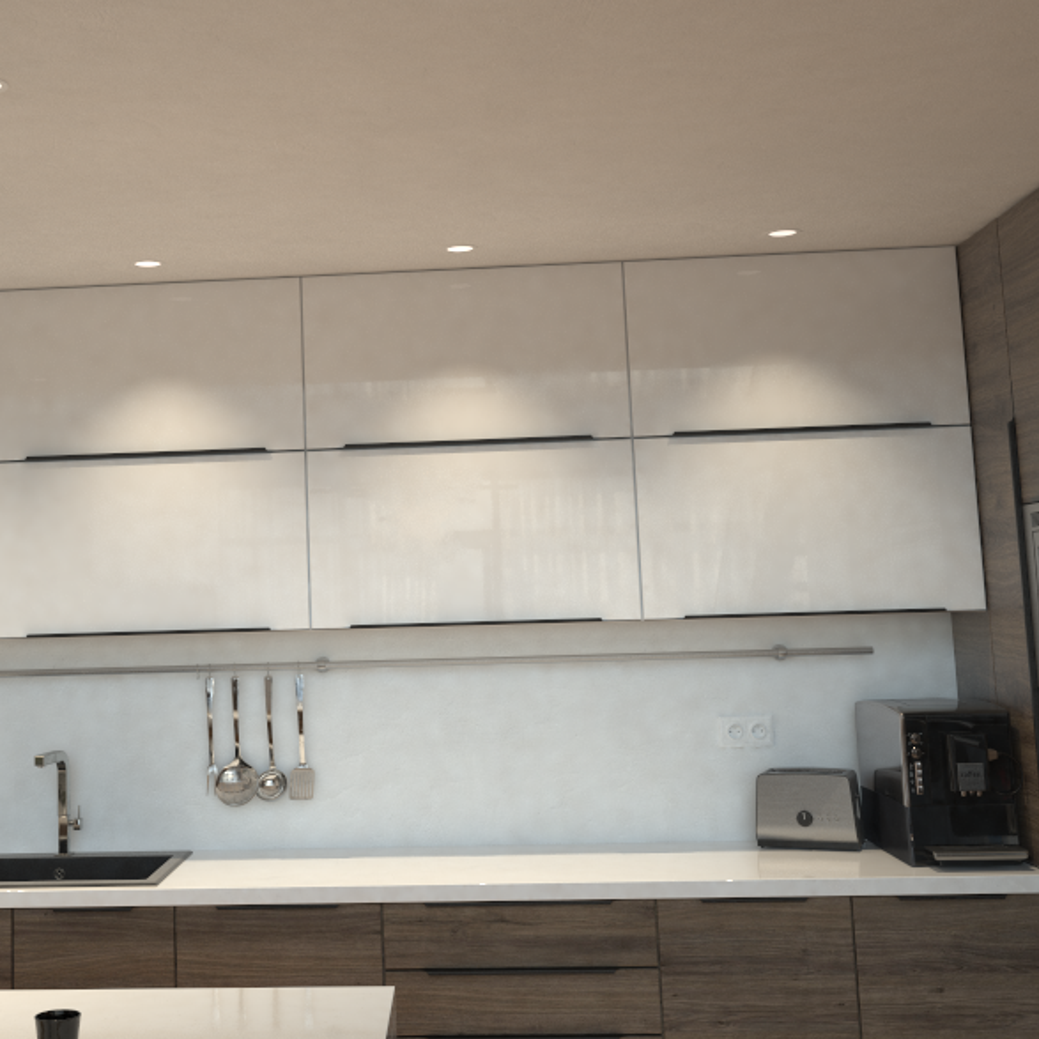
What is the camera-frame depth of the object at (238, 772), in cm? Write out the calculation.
Edge pixels: (265, 671), (265, 800)
Actual span across the line of sight ~ 35.9 cm
Span in pixels = 800 - 671 = 129 px
Focal length ~ 1570 px
Distance from the camera = focal length * actual span / span in pixels = 1570 * 35.9 / 129 = 436.9 cm
